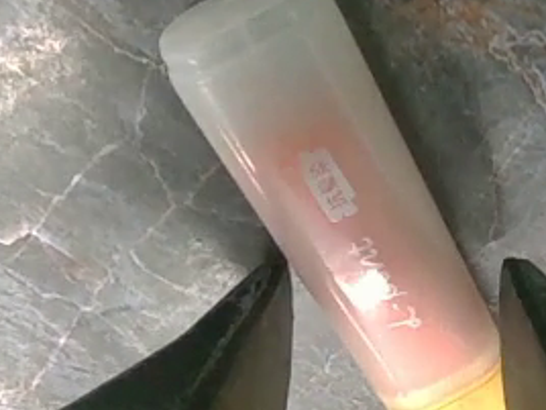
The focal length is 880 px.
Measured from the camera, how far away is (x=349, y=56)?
11.9 centimetres

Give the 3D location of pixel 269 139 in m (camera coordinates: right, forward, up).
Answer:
(0.000, 0.121, 0.009)

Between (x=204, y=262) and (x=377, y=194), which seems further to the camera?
(x=204, y=262)

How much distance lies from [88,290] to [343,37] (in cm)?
6.2

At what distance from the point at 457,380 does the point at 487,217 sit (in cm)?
2.8

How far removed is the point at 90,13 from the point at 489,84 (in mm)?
58

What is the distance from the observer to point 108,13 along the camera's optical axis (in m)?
0.120

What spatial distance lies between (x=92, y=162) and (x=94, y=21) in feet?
0.075

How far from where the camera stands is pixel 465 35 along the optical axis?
0.126 m

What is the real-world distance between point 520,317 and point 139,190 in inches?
2.37

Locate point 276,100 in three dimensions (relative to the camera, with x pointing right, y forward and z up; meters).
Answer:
(0.001, 0.119, 0.014)

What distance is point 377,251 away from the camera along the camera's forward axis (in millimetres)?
130

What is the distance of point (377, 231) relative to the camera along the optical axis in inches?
5.04

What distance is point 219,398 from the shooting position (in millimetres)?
94

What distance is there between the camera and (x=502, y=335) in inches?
5.70

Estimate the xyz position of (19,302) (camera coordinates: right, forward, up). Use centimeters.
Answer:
(-4.0, 15.1, -1.6)

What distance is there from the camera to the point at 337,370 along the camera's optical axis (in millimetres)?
169

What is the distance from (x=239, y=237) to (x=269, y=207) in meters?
0.020

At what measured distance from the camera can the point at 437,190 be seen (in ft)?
0.470
